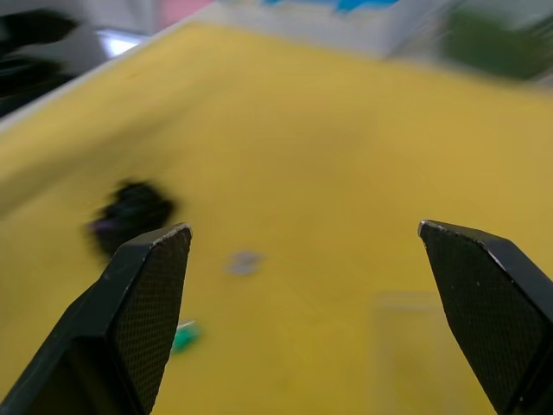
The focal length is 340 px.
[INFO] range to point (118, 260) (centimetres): 7.0
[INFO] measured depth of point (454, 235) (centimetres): 8.4
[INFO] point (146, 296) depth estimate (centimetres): 6.8
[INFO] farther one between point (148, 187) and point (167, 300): point (148, 187)
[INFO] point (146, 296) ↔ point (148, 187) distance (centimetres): 24.4
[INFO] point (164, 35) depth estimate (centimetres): 61.5
